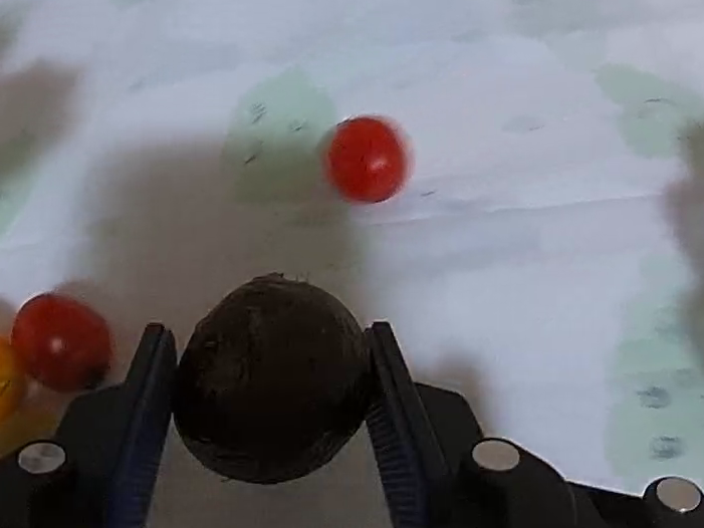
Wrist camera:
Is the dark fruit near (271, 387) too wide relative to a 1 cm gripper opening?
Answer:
yes
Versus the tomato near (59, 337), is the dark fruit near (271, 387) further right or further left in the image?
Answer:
right
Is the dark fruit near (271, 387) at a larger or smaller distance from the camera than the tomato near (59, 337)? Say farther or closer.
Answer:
closer
